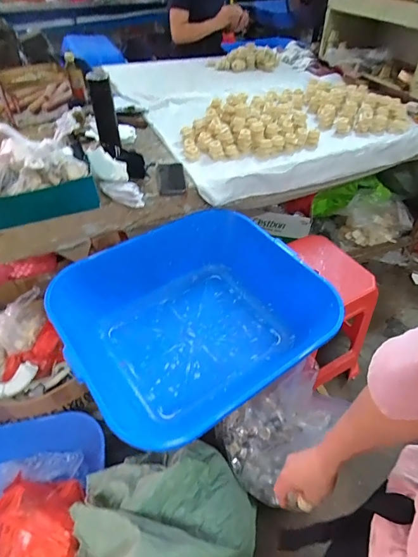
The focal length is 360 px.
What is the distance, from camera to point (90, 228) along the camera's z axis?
0.934 m

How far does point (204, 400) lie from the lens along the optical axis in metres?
0.827

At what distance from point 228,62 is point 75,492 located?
176.7cm

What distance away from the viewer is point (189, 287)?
3.482 ft

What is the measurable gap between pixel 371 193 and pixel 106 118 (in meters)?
1.265

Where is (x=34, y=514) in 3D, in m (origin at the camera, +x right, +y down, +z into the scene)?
(-0.417, 0.564, 0.861)

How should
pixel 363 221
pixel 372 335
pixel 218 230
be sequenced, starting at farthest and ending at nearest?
pixel 363 221, pixel 372 335, pixel 218 230

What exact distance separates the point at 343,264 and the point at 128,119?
0.867 meters

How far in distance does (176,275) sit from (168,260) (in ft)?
0.166

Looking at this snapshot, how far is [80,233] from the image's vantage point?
937 mm

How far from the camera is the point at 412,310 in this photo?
162.5 centimetres

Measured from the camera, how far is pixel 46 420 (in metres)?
1.073

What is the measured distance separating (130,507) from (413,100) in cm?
174.2

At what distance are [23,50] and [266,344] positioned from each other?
1.320 m

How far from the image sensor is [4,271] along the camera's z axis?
3.880 ft

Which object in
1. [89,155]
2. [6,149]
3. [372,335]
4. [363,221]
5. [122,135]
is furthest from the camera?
[363,221]

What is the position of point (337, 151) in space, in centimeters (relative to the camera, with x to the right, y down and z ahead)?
(42.7, -42.3, 120.1)

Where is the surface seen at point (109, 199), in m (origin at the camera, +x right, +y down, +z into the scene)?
(-0.259, -0.206, 0.935)

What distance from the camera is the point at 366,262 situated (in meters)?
1.815

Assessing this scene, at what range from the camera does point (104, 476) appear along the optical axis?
0.913m

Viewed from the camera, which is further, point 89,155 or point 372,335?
point 372,335

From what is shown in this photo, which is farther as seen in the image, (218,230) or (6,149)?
(218,230)

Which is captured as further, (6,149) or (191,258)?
(191,258)
